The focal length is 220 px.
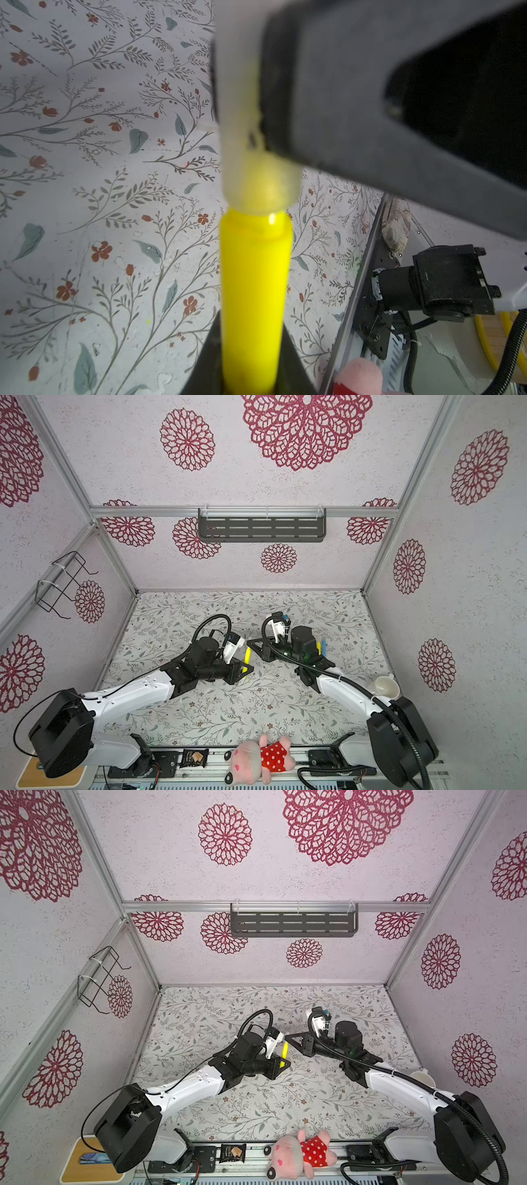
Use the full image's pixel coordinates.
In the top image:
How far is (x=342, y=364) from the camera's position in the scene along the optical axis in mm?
297

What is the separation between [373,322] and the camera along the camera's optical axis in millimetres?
346

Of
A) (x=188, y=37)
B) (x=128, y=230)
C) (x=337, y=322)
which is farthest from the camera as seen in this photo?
(x=188, y=37)

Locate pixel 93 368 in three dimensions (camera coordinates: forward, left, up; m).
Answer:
(0.160, 0.127, -0.120)

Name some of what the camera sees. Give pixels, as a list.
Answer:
- yellow pen (254, 291)
- cap (254, 170)

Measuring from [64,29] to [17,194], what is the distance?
0.19m

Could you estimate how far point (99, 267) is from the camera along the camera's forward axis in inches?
7.19

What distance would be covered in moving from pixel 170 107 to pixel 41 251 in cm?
19.6

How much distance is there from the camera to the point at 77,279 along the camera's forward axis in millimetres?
172

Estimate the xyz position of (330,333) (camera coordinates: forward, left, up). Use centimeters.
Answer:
(30.4, -8.9, -17.0)

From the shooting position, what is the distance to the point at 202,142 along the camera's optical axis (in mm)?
289

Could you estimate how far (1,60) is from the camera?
19.3 cm

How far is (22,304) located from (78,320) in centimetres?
3.7

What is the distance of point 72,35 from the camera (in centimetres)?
24.0

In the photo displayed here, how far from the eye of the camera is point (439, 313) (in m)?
0.31

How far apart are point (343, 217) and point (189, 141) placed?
0.982 ft

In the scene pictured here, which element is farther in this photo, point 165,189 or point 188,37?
point 188,37

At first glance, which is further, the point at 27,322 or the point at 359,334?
the point at 359,334
